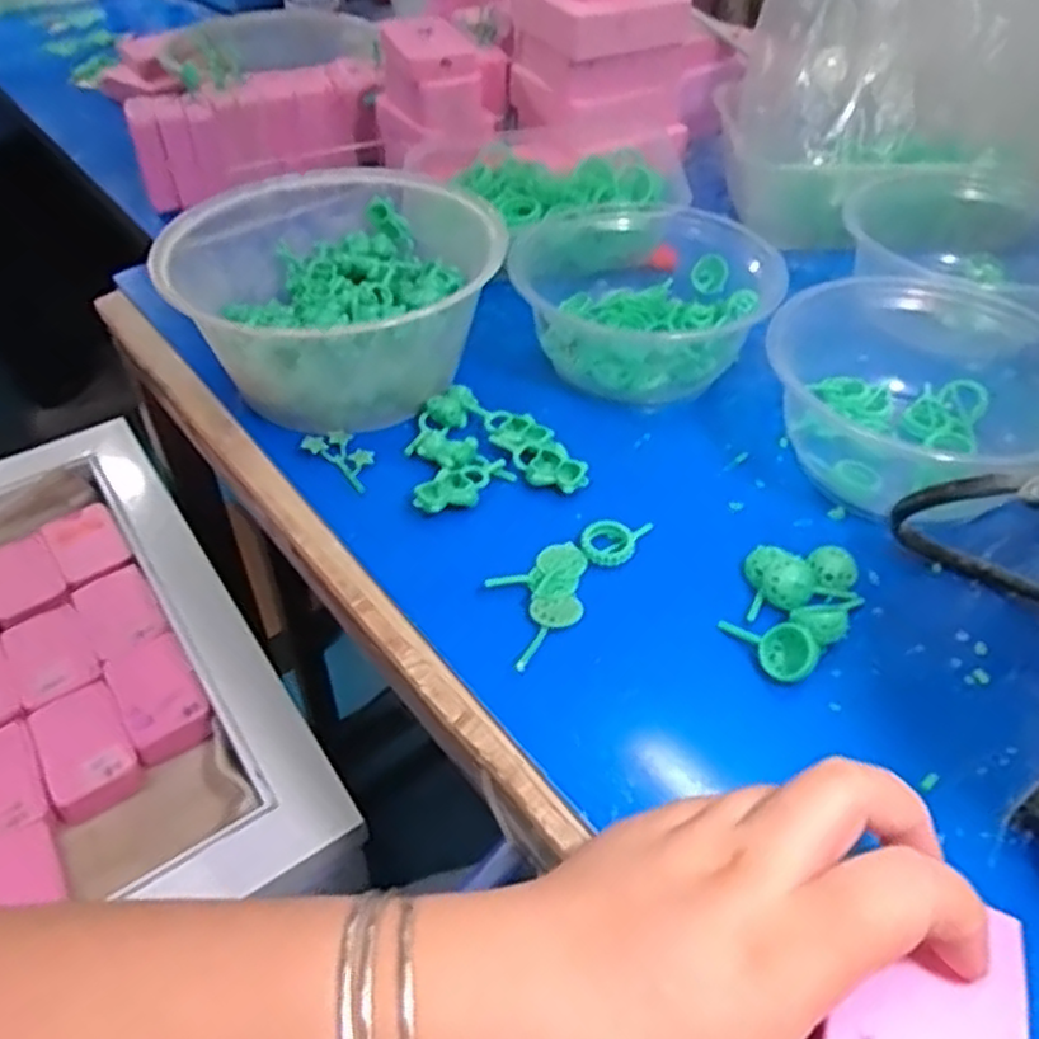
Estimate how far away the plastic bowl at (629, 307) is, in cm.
47.5
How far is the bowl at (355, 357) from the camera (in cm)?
45.6
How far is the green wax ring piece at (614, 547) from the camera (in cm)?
36.8
